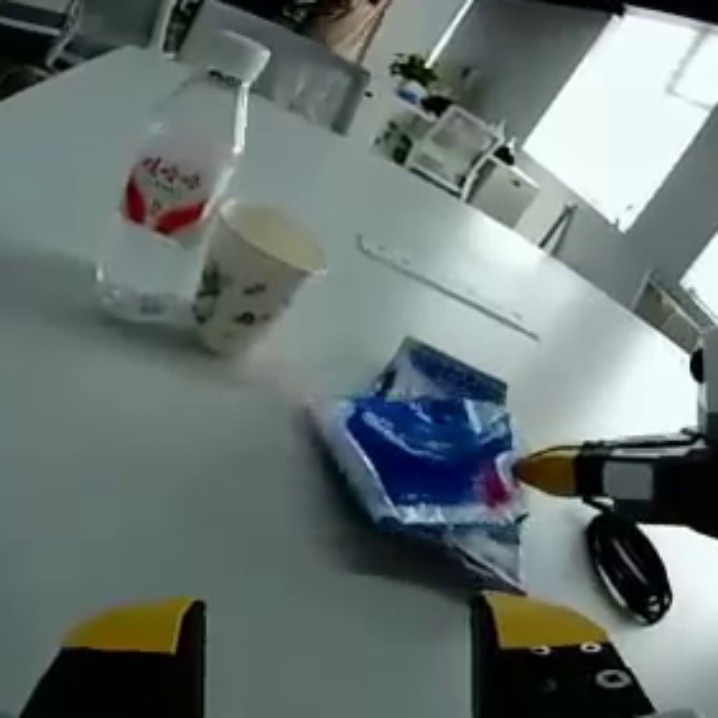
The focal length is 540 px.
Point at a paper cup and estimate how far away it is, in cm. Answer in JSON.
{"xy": [263, 258], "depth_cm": 28.2}
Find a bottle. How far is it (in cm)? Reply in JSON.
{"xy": [179, 179], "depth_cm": 25.6}
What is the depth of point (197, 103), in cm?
24.4
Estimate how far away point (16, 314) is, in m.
0.26
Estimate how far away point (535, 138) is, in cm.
418.3
